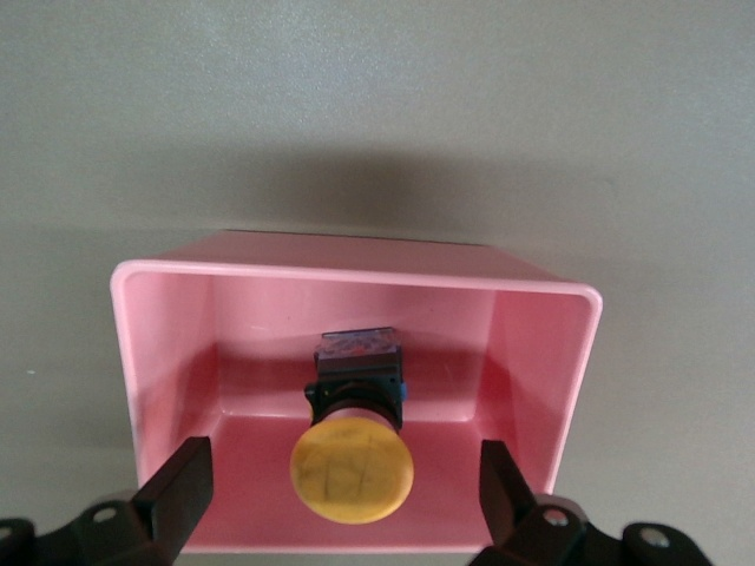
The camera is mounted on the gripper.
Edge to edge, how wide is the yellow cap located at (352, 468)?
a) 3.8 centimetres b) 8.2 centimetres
a
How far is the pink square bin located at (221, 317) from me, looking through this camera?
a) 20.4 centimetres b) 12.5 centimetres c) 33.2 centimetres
a
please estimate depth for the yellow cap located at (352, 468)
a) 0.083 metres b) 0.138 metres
b
